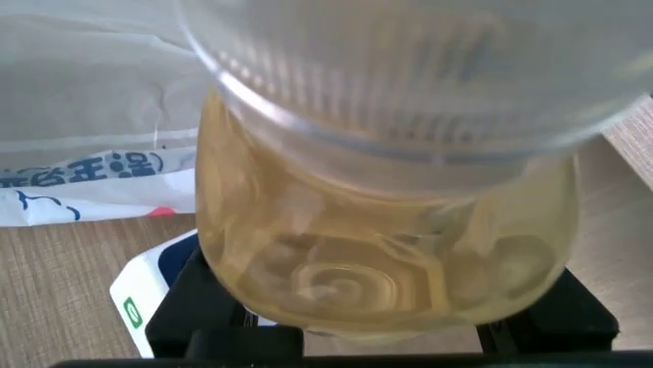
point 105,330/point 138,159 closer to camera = point 105,330
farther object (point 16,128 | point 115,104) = point 115,104
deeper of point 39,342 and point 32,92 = point 32,92
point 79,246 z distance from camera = 228 millimeters
